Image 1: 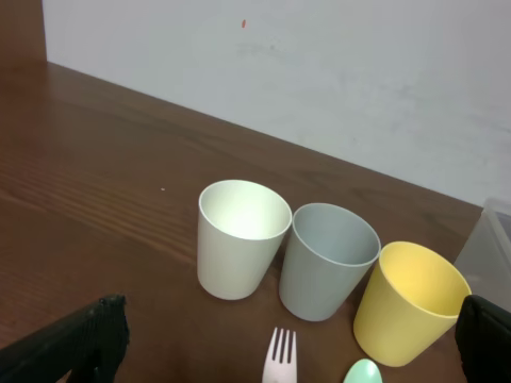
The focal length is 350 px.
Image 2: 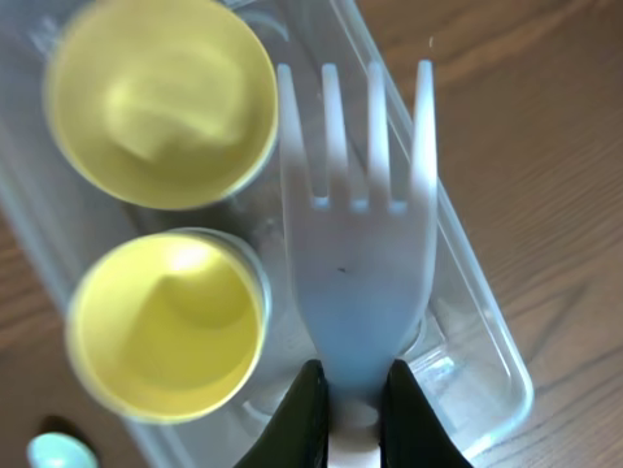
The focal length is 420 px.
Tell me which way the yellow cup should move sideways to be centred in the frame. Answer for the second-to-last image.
left
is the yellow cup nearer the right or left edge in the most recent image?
left
